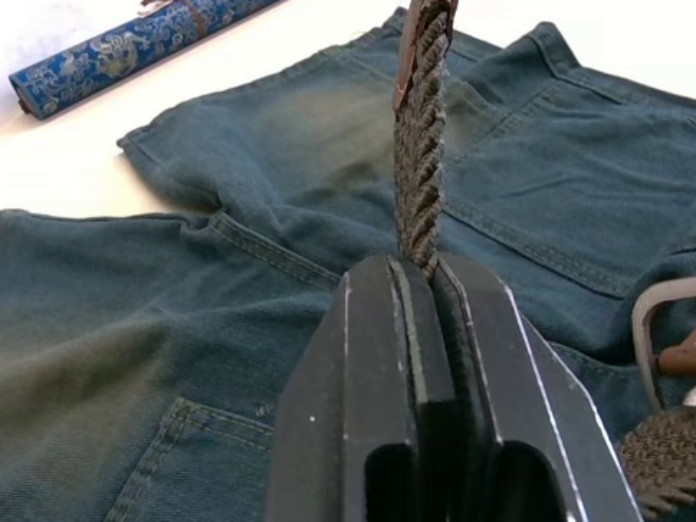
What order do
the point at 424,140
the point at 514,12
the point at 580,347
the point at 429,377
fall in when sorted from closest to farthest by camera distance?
the point at 429,377
the point at 424,140
the point at 580,347
the point at 514,12

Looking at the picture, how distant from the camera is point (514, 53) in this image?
389 millimetres

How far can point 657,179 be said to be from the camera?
0.293 metres

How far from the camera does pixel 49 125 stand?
50.0 cm

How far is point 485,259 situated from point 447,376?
20.5 cm

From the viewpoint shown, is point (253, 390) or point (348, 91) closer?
point (253, 390)

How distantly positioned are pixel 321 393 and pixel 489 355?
1.9 cm

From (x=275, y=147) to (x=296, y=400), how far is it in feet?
1.099

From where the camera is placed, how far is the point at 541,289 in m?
0.237

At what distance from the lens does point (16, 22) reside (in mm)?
528

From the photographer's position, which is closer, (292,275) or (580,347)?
(580,347)

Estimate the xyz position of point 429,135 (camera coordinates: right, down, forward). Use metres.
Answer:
(0.013, -0.020, 0.091)

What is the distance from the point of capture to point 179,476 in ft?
0.705

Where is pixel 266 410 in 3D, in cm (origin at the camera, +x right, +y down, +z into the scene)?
(-3.3, 6.1, 22.9)

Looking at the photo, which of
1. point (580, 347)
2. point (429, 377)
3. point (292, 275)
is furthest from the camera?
point (292, 275)

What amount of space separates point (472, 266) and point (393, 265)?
0.037 ft

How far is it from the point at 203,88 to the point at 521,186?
308 millimetres

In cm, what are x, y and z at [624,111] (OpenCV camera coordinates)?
(17.1, -9.3, 34.1)

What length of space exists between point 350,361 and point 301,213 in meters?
0.240

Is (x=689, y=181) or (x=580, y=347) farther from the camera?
(x=689, y=181)

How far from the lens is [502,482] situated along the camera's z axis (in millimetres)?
57

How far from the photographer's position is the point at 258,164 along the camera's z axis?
0.363 meters

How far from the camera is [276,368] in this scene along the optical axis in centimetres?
23.9
